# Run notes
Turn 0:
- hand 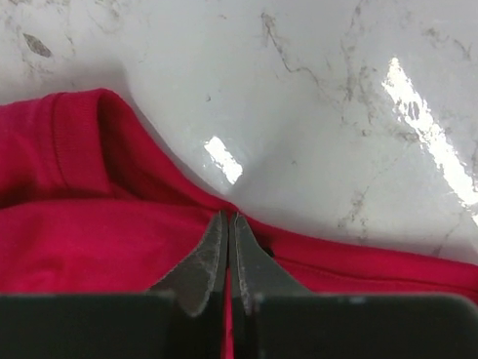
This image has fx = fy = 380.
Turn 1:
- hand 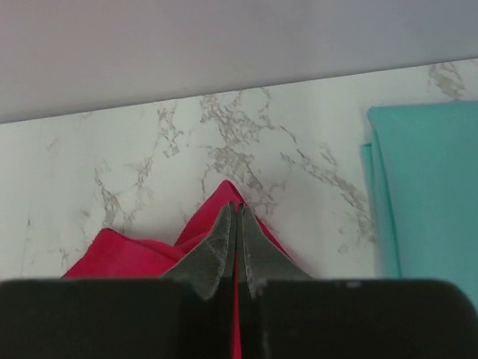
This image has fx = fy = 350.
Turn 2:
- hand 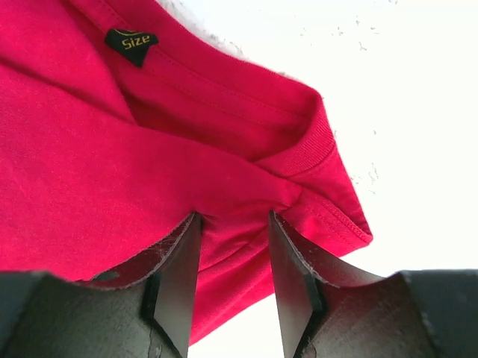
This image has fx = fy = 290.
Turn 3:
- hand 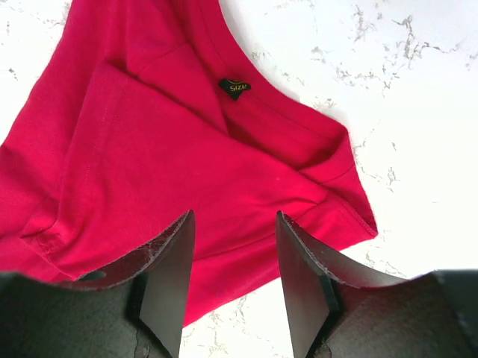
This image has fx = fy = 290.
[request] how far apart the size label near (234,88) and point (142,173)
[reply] It's about 3.8 inches.
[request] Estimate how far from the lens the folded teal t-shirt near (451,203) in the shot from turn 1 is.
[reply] Roughly 7.9 inches.
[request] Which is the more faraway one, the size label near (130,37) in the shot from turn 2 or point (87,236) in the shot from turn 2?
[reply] Point (87,236) in the shot from turn 2 is further.
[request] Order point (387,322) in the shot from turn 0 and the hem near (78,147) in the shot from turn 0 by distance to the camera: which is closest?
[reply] Point (387,322) in the shot from turn 0, by the look of it.
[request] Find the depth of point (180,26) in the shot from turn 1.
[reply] Somewhere near 8.2 inches.
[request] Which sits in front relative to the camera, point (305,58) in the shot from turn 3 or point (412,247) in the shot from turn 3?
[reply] Going with point (305,58) in the shot from turn 3.
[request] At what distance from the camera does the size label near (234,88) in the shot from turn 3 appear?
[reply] That's 7.7 inches.
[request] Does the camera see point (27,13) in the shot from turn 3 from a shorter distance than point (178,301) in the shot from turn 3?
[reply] no
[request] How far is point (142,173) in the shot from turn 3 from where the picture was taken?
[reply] About 8.8 inches.
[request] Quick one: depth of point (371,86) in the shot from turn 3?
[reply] Point (371,86) in the shot from turn 3 sits about 7.5 inches away.
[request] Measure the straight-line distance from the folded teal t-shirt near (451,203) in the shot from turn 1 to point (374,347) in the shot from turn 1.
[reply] About 8.0 inches, straight-line.
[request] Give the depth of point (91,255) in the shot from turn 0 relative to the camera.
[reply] It's 6.2 inches away.
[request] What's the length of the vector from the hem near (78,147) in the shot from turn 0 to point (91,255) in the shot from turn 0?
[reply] It's about 1.8 inches.
